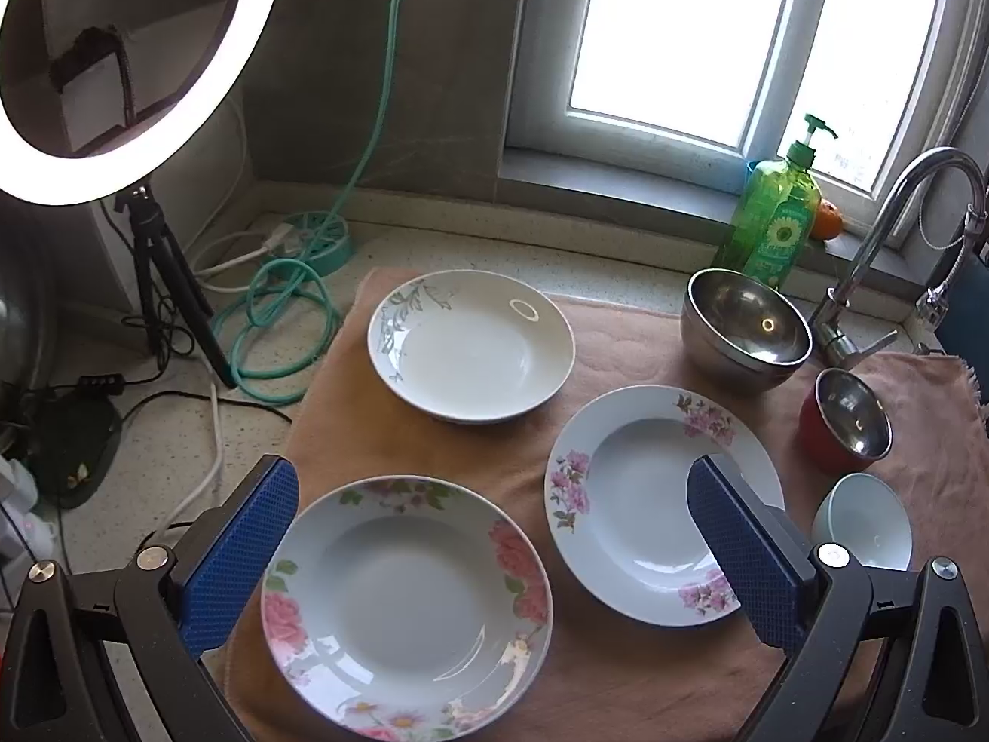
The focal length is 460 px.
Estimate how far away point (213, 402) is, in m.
0.371
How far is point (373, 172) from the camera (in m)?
0.580
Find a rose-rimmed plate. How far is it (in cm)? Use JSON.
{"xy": [406, 606], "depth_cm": 25.5}
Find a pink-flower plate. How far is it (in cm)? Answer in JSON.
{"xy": [643, 492], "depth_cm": 33.2}
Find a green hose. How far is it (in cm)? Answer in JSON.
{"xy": [276, 312], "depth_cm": 46.7}
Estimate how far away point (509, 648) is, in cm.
23.0
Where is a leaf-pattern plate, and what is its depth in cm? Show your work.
Position in the image: (470, 344)
Opposite edges: (368, 346), (575, 346)
Apparent size = 575 - 368 = 207 px
Physical size: about 18.1 cm
Distance = focal length * physical size / apparent size = 460 * 18.1 / 207 = 40.2 cm
